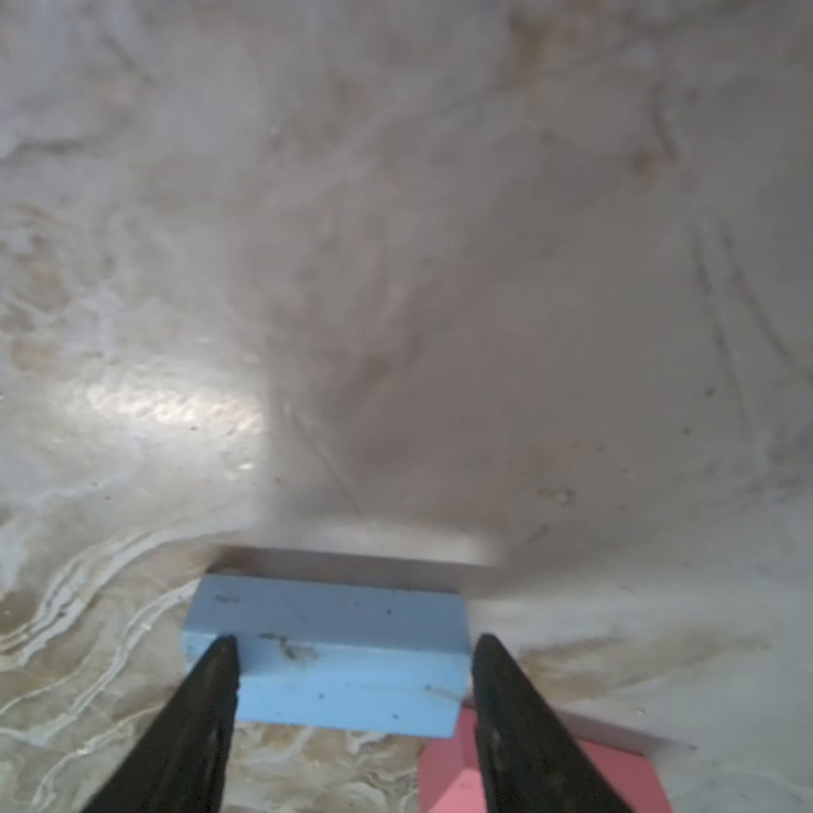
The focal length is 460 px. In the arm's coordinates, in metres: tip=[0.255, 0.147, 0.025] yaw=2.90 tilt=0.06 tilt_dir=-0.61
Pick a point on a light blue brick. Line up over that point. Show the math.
Light blue brick: at (355, 658)
Going straight down, the gripper lands at: (360, 660)
Gap right in the picture ≈ 0.000 m
Gap up in the picture ≈ 0.001 m
Picture right, in the arm's axes = (cos(yaw), sin(yaw)) = (cos(2.90), sin(2.90)) = (-0.971, 0.239)
Picture up, in the arm's axes = (-sin(yaw), cos(yaw)) = (-0.239, -0.971)
Move = gap right · picture right + gap up · picture up = 0.000 · (-0.971, 0.239) + 0.001 · (-0.239, -0.971) = (0.000, -0.001) m
Goal = tip + move = (0.255, 0.147) + (0.000, -0.001) = (0.255, 0.146) m
Distance to move = √(0.000² + (-0.001)²) = 0.001 m
Already lined up (within 0.02 m)? 0.001 < 0.02, so yes
